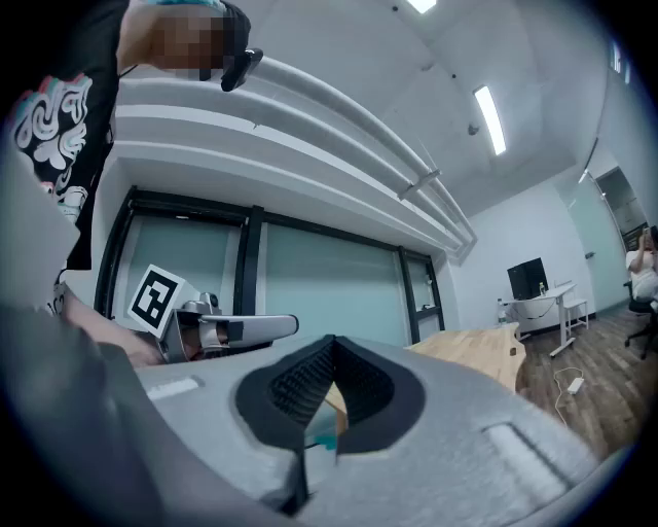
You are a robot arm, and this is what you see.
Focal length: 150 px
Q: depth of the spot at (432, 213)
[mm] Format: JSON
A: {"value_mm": 1666}
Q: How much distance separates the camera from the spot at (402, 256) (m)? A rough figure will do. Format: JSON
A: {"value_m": 1.92}
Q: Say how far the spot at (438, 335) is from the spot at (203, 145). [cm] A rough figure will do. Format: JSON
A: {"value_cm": 229}
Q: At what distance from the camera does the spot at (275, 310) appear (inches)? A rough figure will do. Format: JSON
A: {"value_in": 39}
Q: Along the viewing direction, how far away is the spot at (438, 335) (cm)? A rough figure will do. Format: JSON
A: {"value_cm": 121}
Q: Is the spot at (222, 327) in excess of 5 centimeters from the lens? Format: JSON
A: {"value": true}
